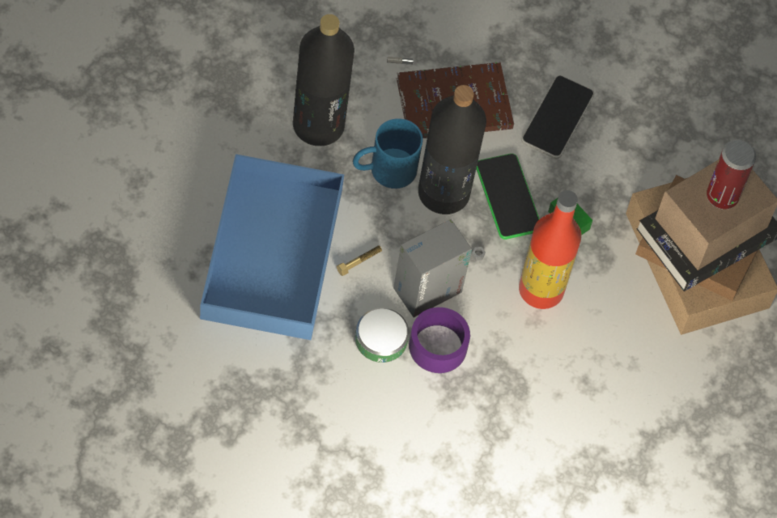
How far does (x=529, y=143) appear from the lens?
4.249 meters

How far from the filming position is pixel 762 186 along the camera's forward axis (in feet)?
13.114

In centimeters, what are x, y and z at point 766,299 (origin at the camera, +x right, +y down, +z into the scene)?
(61.3, 6.5, 410.4)

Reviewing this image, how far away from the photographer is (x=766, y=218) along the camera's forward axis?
13.210 ft

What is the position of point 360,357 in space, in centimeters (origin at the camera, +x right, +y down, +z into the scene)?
(-4.5, 15.8, 404.6)

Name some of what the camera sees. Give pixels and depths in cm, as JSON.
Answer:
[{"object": "can", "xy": [731, 174], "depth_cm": 387.3}, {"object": "battery", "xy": [400, 60], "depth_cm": 430.4}]

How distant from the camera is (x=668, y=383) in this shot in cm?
406.9

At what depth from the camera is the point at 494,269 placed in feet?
13.586

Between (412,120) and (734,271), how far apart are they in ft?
1.979

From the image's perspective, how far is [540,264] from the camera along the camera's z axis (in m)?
3.990

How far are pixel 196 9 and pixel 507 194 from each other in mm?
632

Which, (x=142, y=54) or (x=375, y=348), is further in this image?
(x=142, y=54)

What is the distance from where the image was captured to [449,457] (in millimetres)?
3977

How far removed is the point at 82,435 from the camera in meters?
3.944

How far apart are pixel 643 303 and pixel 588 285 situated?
0.095 meters

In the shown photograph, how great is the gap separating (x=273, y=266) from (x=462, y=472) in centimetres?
46.4
